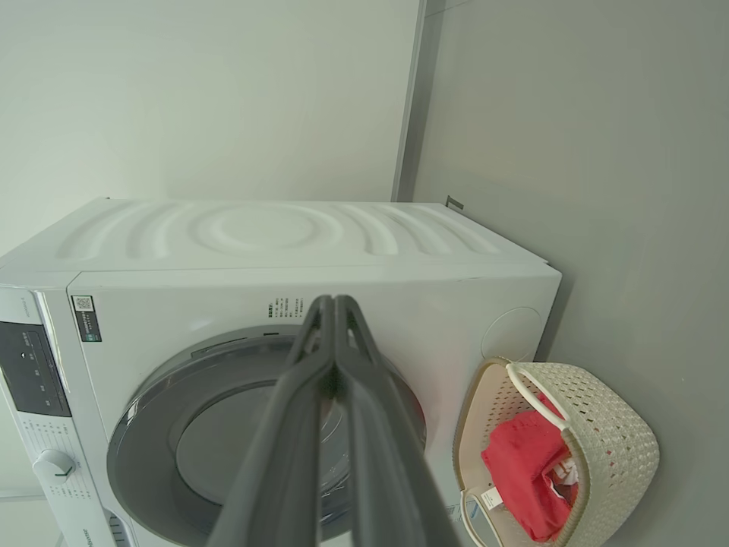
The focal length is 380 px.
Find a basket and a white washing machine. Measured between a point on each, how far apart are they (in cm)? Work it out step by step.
Basket: pixel (606, 434), depth ≈ 35.3 cm
White washing machine: pixel (140, 308), depth ≈ 39.2 cm
Gap in the image plane ≈ 47.9 cm
Depth gap = 39.2 - 35.3 = 3.9 cm
Straight-line distance = √(gap in the image plane² + depth gap²) = √(47.9² + 3.9²) = 48.1 cm
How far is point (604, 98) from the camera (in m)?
0.38
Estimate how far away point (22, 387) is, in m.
0.42
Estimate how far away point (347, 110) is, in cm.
87.5
